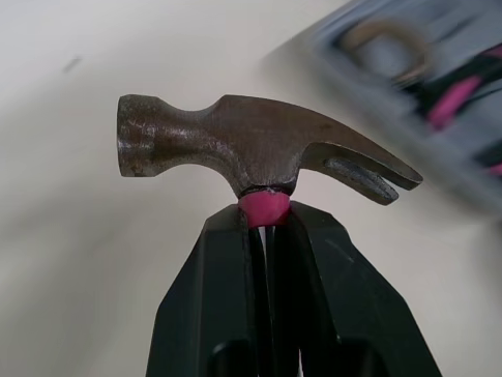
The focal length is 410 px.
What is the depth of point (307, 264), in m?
0.070
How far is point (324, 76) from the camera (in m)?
0.200
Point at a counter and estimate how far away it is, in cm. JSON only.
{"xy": [28, 237], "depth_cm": 16.4}
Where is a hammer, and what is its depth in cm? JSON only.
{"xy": [245, 146], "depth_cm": 9.6}
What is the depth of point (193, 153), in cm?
9.6
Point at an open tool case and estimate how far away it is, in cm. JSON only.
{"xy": [459, 82], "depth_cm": 17.3}
